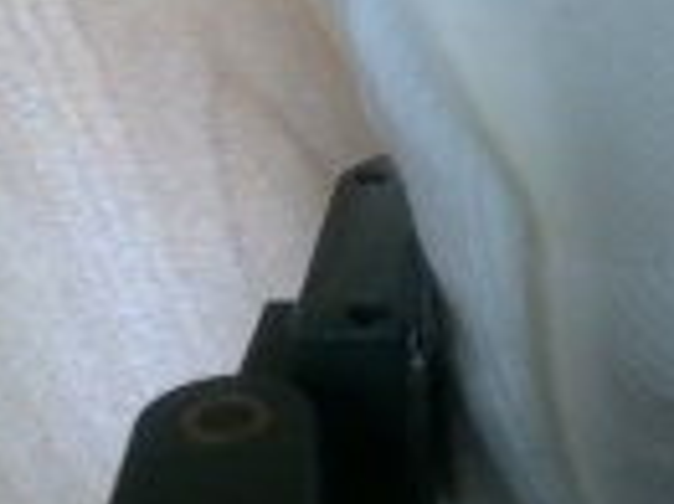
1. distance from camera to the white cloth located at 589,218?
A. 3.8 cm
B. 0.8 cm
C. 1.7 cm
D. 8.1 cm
D
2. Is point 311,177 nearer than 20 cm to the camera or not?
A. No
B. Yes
B
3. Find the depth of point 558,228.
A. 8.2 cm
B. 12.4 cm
A
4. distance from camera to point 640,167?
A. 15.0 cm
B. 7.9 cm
B
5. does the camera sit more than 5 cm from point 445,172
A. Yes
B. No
A
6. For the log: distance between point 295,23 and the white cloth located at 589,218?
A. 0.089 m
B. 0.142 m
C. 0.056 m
C
